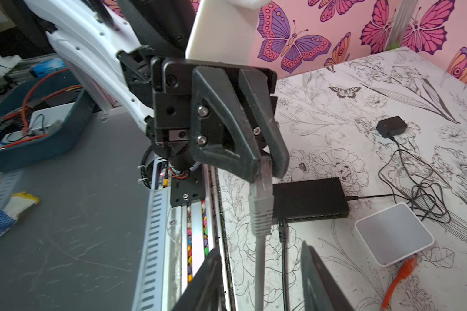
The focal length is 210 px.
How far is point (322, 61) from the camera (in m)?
0.760
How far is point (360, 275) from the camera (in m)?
0.317
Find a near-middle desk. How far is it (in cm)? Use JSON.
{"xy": [383, 91], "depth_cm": 58.0}
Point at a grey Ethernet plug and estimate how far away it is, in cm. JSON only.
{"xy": [261, 198], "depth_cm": 11.2}
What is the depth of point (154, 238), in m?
0.384
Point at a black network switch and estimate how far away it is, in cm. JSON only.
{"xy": [308, 198], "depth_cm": 37.9}
